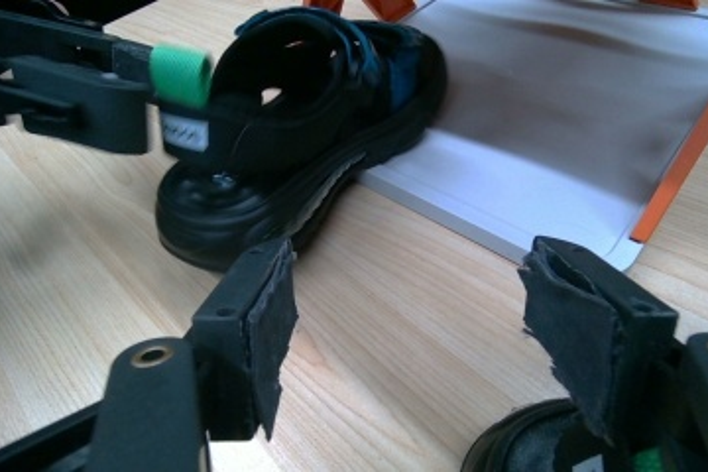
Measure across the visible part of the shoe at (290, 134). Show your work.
True size ~ 8.4 cm
Opposite edges: (220, 58), (340, 188)
Size in the image = sqrt((340 - 220)**2 + (188 - 58)**2) = 177 px
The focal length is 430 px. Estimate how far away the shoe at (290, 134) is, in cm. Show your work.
Depth = focal length * true size / size in the image = 430 * 8.4 / 177 = 20.4 cm
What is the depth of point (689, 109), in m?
0.24
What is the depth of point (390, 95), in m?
0.24
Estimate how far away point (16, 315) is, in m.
0.22
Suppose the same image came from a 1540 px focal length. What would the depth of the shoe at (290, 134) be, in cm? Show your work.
Depth = focal length * true size / size in the image = 1540 * 8.4 / 177 = 73.1 cm
